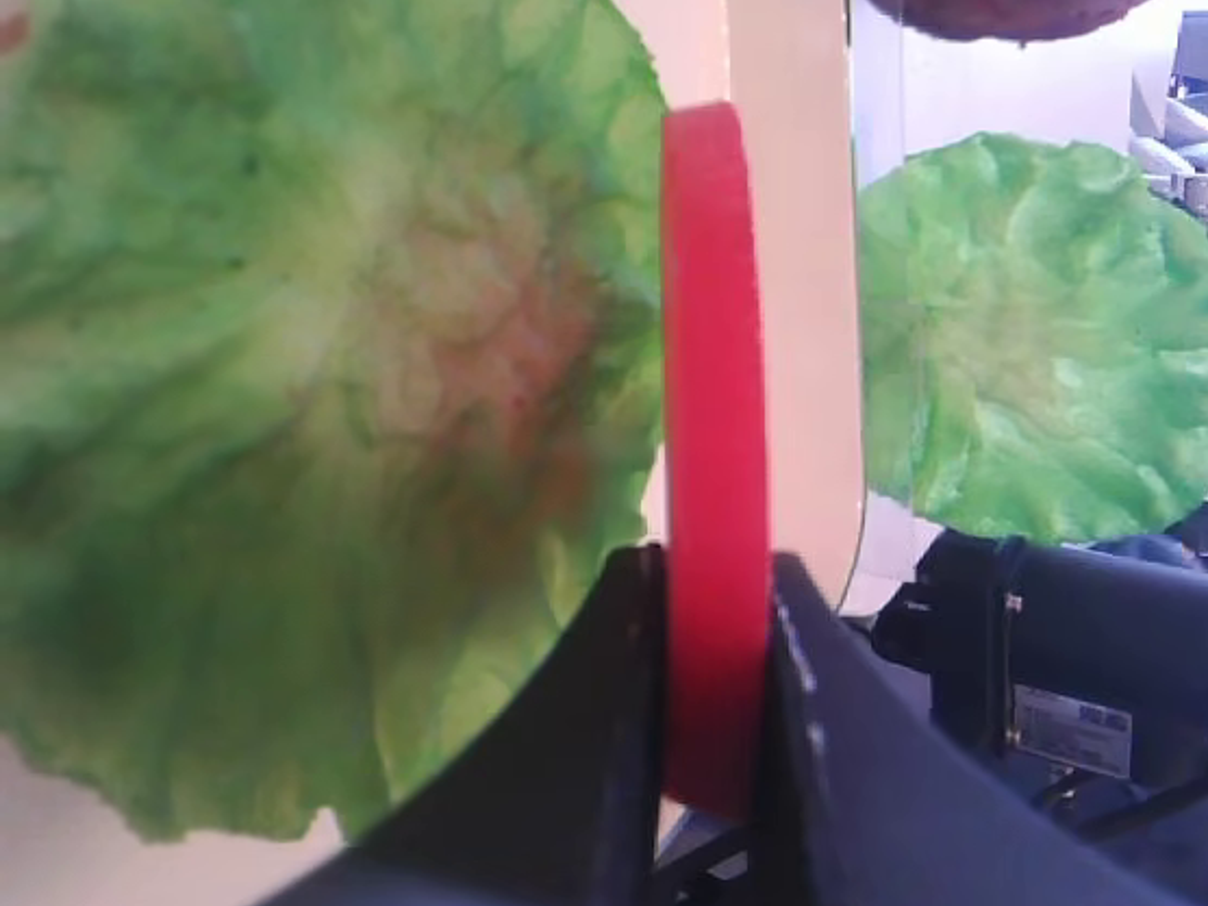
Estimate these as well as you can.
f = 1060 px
how long is the held tomato slice @ (713, 461)
A rough figure will do.
Answer:
7cm.
How far is the held tomato slice @ (713, 461) from where the picture was taken? A rough figure will do.
Answer:
10cm.
